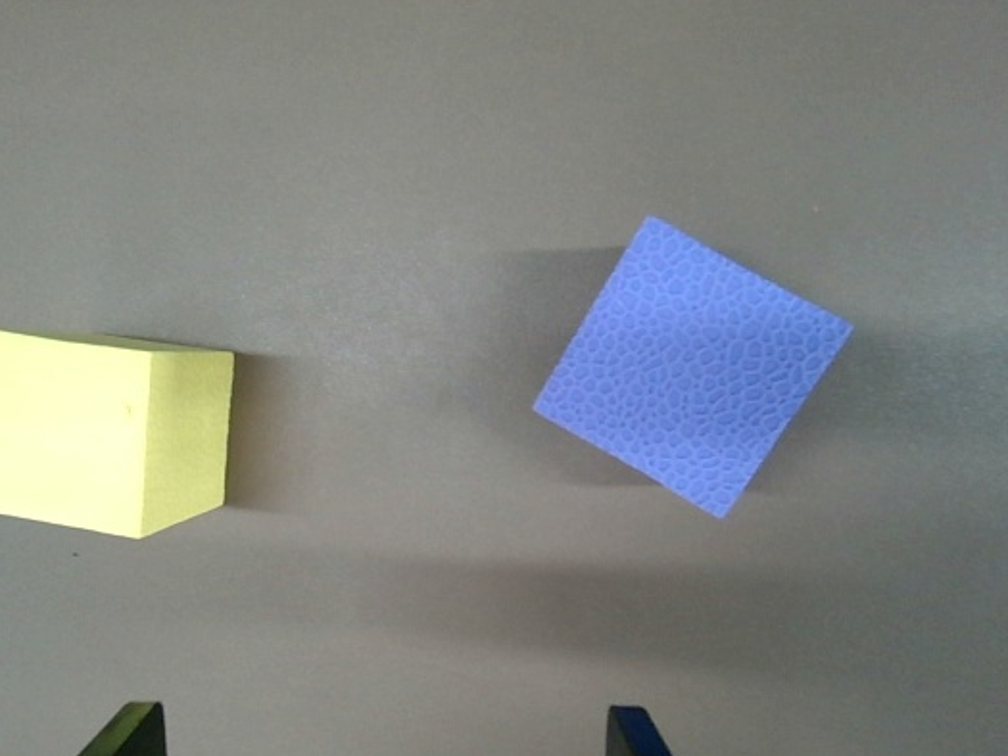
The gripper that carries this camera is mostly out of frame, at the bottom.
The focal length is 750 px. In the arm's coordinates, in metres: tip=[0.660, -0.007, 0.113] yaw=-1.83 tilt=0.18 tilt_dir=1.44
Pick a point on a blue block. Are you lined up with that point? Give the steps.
Blue block: pixel (692, 361)
Spot straight below the gripper: (461, 598)
Gap right in the image ≈ 0.072 m
Gap up in the image ≈ 0.084 m
Image right, in the arm's axes = (cos(yaw), sin(yaw)) = (cos(-1.83), sin(-1.83)) = (-0.256, -0.967)
Image up, in the arm's axes = (-sin(yaw), cos(yaw)) = (0.967, -0.256)
Move = gap right * image right + gap up * image up = 0.072 * (-0.256, -0.967) + 0.084 * (0.967, -0.256) = (0.063, -0.091) m
Target = tip + move = (0.660, -0.007) + (0.063, -0.091) = (0.723, -0.098) m
Distance to move = sqrt(0.063^2 + (-0.091)^2) = 0.111 m
Lined up (within 0.02 m)? 0.111 >= 0.02, so no
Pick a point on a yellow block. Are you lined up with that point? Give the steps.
Yellow block: pixel (100, 430)
Spot straight below the gripper: (461, 598)
Gap right in the image ≈ -0.103 m
Gap up in the image ≈ 0.067 m
Image right, in the arm's axes = (cos(yaw), sin(yaw)) = (cos(-1.83), sin(-1.83)) = (-0.256, -0.967)
Image up, in the arm's axes = (-sin(yaw), cos(yaw)) = (0.967, -0.256)
Move = gap right * image right + gap up * image up = -0.103 * (-0.256, -0.967) + 0.067 * (0.967, -0.256) = (0.091, 0.082) m
Target = tip + move = (0.660, -0.007) + (0.091, 0.082) = (0.751, 0.075) m
Distance to move = sqrt(0.091^2 + 0.082^2) = 0.122 m
Lined up (within 0.02 m)? 0.122 >= 0.02, so no
